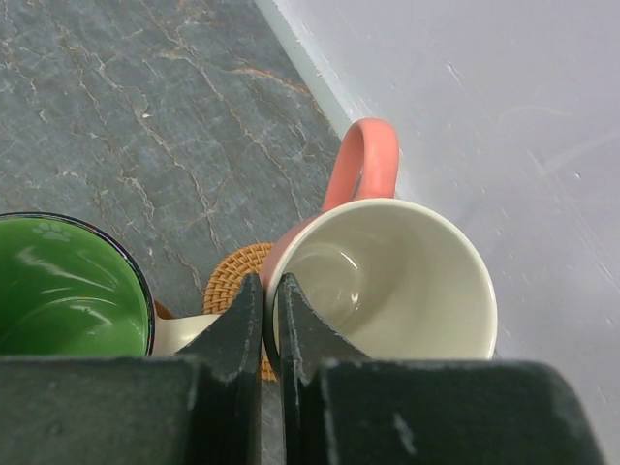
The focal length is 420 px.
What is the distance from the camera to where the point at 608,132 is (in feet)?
0.76

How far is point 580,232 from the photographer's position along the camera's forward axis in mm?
260

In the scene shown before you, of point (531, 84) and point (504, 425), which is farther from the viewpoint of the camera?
point (531, 84)

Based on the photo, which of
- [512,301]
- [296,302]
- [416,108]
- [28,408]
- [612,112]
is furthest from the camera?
[416,108]

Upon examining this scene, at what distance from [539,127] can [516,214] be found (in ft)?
0.20

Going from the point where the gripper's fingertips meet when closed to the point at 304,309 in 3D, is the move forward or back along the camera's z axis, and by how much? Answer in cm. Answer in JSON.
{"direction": "back", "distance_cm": 4.2}

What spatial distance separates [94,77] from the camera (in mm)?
341

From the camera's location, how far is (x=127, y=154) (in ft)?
1.04

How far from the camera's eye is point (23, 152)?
0.30m

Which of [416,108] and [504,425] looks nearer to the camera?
[504,425]

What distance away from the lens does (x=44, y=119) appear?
312 millimetres

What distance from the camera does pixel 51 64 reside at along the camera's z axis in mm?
336

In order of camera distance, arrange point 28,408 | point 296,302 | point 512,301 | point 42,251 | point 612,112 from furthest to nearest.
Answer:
1. point 512,301
2. point 612,112
3. point 42,251
4. point 296,302
5. point 28,408

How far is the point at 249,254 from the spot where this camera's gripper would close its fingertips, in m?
0.16

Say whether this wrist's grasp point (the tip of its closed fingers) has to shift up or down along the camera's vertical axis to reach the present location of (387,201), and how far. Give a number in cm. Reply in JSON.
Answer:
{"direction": "up", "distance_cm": 2.8}

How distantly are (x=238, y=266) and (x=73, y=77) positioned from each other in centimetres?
21.8

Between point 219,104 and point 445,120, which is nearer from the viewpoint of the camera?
point 445,120

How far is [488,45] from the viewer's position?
0.27 metres

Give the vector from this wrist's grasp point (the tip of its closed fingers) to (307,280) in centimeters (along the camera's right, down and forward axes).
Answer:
(1.2, 0.3, 3.6)

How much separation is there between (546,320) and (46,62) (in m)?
0.44

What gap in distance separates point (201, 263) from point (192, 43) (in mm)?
222

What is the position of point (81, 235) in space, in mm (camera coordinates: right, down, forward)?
(-95, 1, 167)

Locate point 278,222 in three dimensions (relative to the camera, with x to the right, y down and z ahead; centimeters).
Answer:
(-2.5, -0.8, 32.6)

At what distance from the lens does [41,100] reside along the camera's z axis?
0.32 metres

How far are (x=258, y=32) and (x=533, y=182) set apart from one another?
29.1 cm

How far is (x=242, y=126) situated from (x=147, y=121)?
0.259 feet

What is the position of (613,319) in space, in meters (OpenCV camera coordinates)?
(0.179, 0.051, 0.260)
